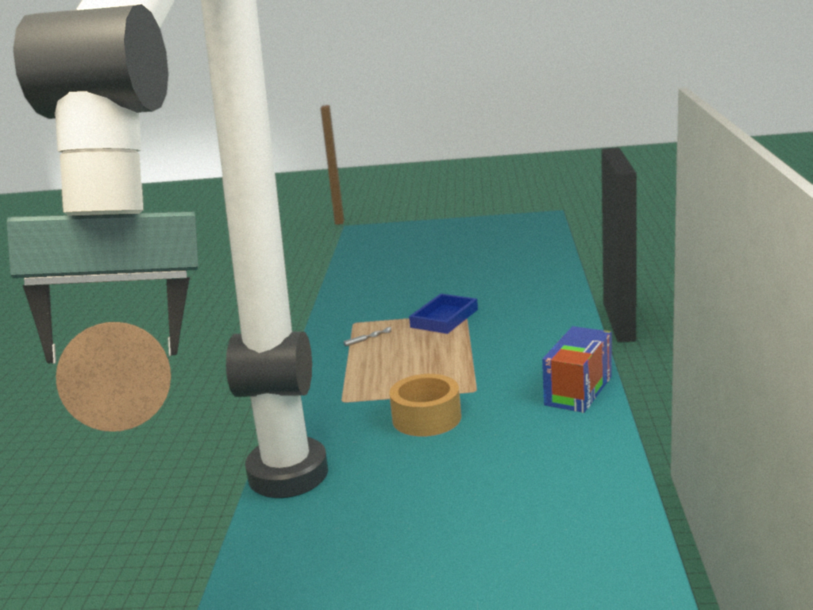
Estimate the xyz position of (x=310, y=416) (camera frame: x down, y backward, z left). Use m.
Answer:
(0.169, -1.407, 0.145)

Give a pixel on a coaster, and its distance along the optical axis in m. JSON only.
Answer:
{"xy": [113, 376], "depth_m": 0.763}

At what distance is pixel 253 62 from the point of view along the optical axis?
3.548ft

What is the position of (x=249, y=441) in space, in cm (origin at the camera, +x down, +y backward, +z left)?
(42.5, -290.3, 48.9)

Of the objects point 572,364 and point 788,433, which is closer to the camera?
point 572,364

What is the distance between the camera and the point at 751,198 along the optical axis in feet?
5.263

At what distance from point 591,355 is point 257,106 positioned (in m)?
0.590

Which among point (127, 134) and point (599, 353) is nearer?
point (127, 134)

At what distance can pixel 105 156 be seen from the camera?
28.41 inches

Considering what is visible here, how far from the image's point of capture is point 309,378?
1.208 meters

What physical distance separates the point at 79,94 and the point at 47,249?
12.4cm

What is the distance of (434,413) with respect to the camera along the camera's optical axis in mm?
1310

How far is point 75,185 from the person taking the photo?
72.3 centimetres

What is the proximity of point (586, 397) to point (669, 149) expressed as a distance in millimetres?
4720

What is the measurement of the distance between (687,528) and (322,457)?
4.552 ft

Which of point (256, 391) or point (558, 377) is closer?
point (256, 391)

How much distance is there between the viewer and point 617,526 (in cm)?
109.2

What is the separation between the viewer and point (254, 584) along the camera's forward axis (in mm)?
1056
